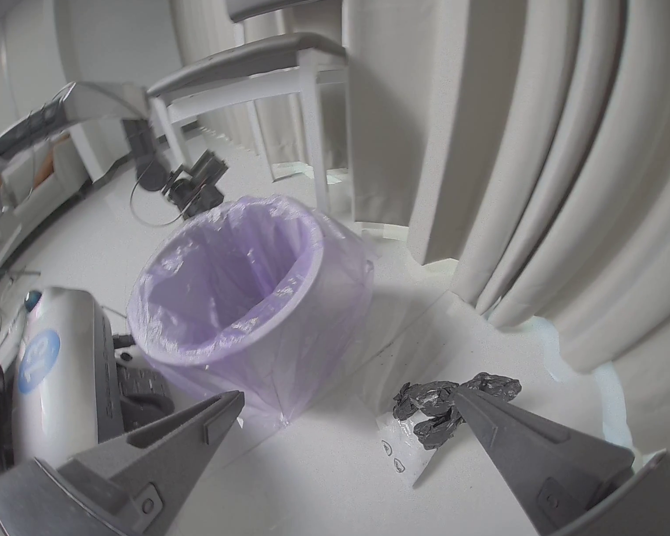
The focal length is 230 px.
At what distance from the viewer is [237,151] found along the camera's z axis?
1272mm

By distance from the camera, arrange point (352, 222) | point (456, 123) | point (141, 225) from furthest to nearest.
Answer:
1. point (141, 225)
2. point (352, 222)
3. point (456, 123)

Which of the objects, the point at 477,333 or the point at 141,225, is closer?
the point at 477,333

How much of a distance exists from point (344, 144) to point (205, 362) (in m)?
0.791

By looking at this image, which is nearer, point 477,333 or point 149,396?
point 149,396

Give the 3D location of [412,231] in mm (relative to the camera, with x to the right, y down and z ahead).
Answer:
(170, -82, 482)

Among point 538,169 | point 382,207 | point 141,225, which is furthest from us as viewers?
point 141,225

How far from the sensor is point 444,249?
44.9 cm

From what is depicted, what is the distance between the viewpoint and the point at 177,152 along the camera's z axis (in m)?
0.456

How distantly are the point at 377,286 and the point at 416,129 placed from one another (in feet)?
1.093

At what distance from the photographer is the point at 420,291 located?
45.9cm

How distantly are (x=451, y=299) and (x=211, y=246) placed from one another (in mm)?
447

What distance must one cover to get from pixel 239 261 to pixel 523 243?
39.6 cm

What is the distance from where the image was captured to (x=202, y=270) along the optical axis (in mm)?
285

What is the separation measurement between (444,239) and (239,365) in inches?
16.49

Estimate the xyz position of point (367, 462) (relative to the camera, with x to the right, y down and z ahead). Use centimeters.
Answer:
(4.4, 28.2, 26.3)

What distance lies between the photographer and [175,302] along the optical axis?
0.238m

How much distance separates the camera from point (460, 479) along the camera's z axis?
0.221 metres

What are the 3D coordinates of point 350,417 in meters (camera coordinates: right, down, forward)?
(0.022, 0.232, 0.313)

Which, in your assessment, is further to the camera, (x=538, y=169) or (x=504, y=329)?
(x=504, y=329)

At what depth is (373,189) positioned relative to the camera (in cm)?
53.0

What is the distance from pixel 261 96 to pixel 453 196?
1.228 ft

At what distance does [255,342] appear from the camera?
0.521 ft
